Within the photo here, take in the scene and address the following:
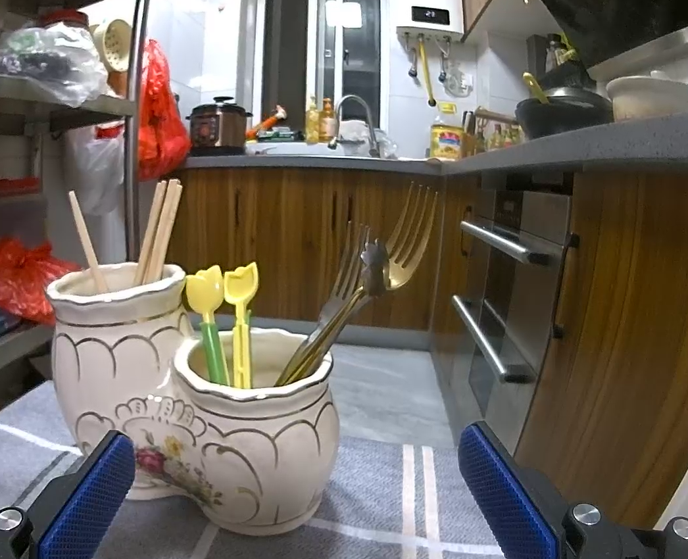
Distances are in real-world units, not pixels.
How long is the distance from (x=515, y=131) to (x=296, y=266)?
1157 millimetres

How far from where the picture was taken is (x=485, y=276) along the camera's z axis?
3.175 ft

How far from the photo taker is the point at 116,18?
99.4cm

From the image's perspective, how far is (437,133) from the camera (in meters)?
1.765

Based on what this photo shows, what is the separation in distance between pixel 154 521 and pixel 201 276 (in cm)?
14.8

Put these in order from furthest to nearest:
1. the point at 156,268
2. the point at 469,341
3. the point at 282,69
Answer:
the point at 282,69 > the point at 469,341 > the point at 156,268

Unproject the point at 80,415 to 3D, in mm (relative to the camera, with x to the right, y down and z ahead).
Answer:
(-138, 69, 172)

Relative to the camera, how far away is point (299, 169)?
5.134 feet

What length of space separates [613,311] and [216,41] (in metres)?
2.153

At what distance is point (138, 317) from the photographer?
18.1cm

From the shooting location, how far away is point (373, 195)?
1.572 m

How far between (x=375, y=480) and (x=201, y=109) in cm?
177.6

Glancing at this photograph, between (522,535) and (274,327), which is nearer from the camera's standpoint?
(522,535)

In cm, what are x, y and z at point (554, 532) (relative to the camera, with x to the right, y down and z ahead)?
(4.2, 4.6, 5.9)

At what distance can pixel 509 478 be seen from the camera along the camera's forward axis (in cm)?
7.8

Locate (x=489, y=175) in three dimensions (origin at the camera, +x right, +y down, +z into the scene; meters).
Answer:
(0.370, -0.265, 0.959)

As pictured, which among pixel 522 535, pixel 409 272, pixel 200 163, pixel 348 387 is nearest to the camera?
pixel 522 535

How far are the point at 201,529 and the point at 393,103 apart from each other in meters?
2.133

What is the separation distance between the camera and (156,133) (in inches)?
52.55

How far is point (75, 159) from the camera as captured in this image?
87.4 centimetres

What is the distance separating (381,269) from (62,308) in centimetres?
16.4

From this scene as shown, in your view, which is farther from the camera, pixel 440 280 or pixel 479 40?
pixel 479 40
